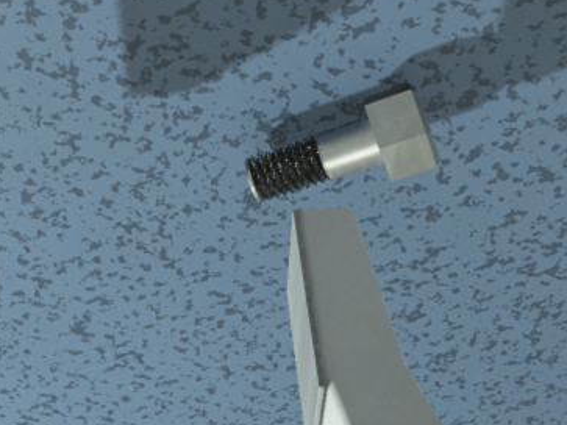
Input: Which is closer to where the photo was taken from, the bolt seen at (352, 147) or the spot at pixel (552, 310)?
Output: That's the bolt seen at (352, 147).
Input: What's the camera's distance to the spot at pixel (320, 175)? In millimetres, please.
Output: 127 millimetres, roughly.
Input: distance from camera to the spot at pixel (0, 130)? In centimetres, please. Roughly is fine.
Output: I'd estimate 13 centimetres.
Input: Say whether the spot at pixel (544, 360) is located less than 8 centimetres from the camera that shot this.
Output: Nope
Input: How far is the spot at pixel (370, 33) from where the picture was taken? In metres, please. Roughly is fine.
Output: Its depth is about 0.12 metres.
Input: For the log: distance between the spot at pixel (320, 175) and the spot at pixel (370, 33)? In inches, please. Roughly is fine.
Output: I get 1 inch.
